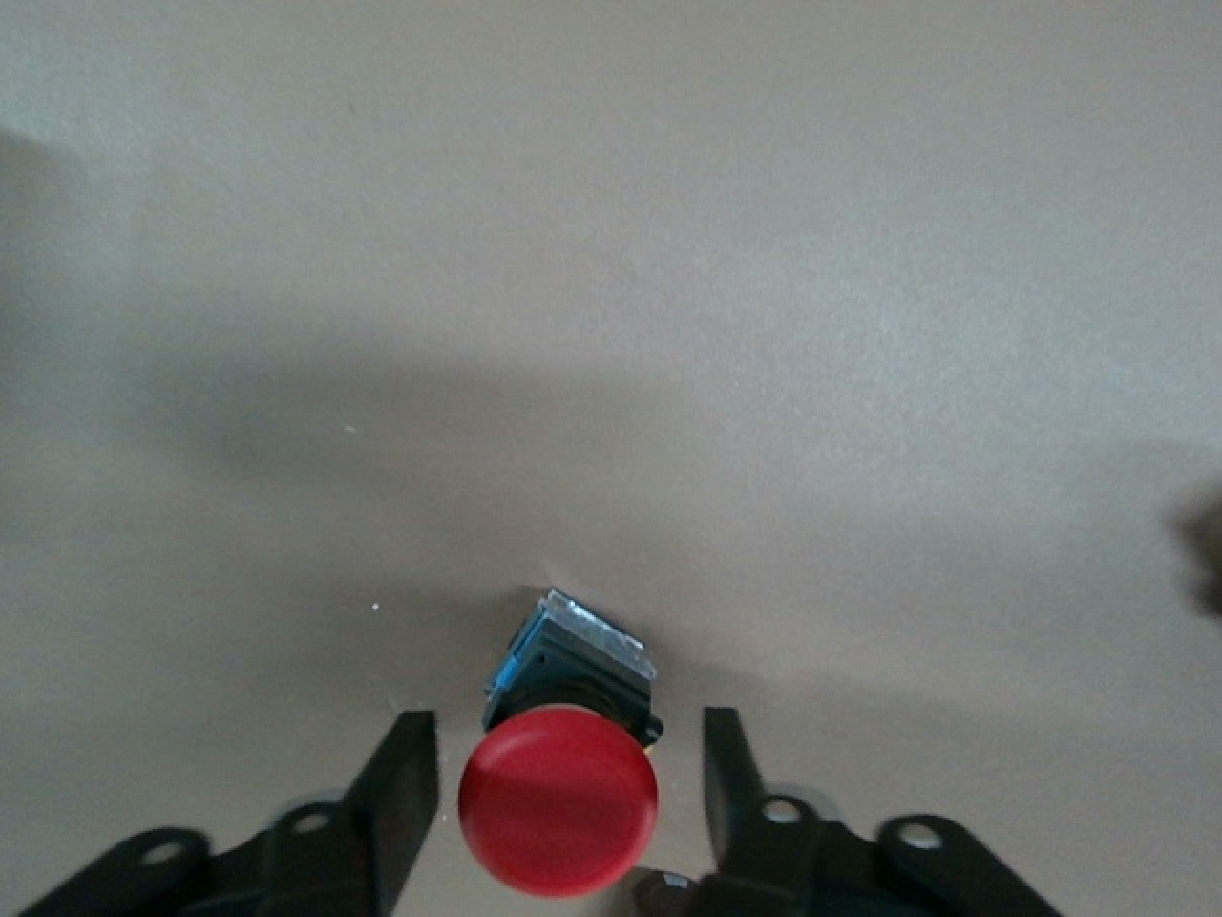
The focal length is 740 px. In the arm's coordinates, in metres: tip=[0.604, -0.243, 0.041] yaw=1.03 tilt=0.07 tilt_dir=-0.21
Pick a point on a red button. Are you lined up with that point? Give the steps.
Red button: at (560, 801)
Where the gripper would land: (570, 746)
Error right in the picture ~ 0.000 m
Error up in the picture ~ 0.004 m
Picture right, in the arm's axes = (cos(yaw), sin(yaw)) = (cos(1.03), sin(1.03)) = (0.515, 0.857)
Picture up, in the arm's axes = (-sin(yaw), cos(yaw)) = (-0.857, 0.515)
Move = error right * picture right + error up * picture up = 0.000 * (0.515, 0.857) + 0.004 * (-0.857, 0.515) = (-0.003, 0.002) m
New position = tip + move = (0.604, -0.243) + (-0.003, 0.002) = (0.601, -0.241) m
Length of the move = sqrt((-0.003)**2 + 0.002**2) = 0.004 m
Lined up (within 0.02 m)? 0.004 < 0.02, so yes
